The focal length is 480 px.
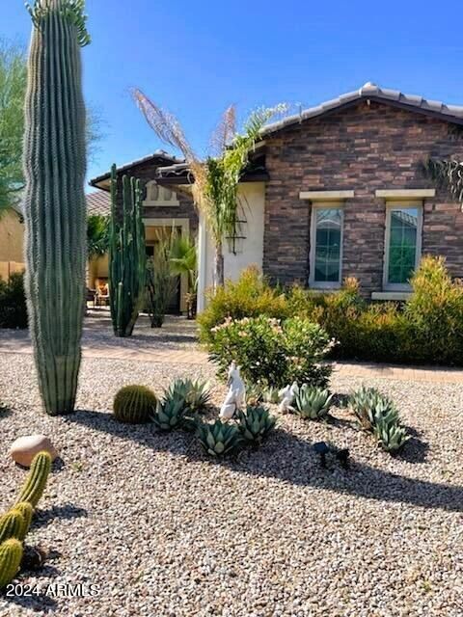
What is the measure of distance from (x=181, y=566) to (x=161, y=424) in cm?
197

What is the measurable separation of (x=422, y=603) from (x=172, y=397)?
9.68ft

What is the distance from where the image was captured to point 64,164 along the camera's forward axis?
4.91m

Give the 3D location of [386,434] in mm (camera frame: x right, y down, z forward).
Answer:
(1473, 1197, 4586)

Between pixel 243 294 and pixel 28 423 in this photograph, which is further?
pixel 243 294

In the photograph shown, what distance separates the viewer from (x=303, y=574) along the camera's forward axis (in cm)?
278

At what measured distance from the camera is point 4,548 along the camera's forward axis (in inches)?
99.7

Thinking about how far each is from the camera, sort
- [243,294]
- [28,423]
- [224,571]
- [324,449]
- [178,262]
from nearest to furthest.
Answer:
1. [224,571]
2. [324,449]
3. [28,423]
4. [243,294]
5. [178,262]

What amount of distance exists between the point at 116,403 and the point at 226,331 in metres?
1.97

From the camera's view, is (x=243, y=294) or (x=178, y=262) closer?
(x=243, y=294)

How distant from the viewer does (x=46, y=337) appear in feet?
16.1

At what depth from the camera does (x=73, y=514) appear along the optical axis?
3.36m

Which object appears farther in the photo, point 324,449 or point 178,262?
point 178,262

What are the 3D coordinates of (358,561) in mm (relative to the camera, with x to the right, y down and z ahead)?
(766, 1529, 2912)

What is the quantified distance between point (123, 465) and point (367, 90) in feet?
32.9

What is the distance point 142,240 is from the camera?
1216 cm

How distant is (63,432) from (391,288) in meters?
8.93

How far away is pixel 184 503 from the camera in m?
3.57

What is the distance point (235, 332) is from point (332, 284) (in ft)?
20.3

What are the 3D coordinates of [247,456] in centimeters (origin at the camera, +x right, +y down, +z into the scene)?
(14, 134, 436)

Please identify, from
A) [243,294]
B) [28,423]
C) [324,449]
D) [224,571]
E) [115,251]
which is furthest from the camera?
[115,251]

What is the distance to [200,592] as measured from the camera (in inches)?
102

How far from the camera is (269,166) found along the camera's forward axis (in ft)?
39.2
